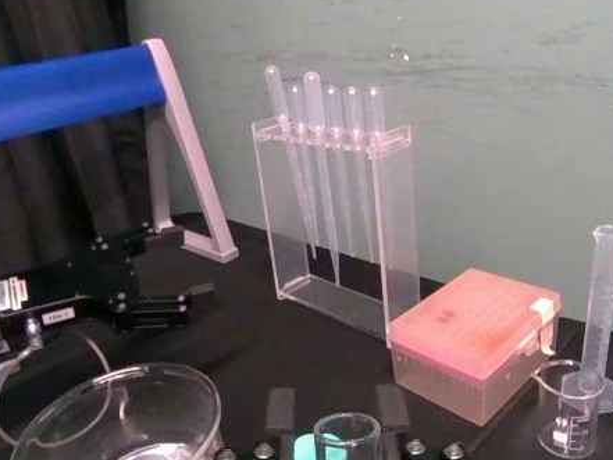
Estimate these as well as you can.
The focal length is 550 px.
Which sits in front relative to the camera, the surface at (163, 264) or the surface at (378, 135)? Answer: The surface at (378, 135)
Estimate how far from the lens the surface at (293, 337) is. Answer: Roughly 52.1 cm
Straight-line distance, the surface at (293, 337) to the surface at (271, 53)? Answer: Roughly 68.4 cm
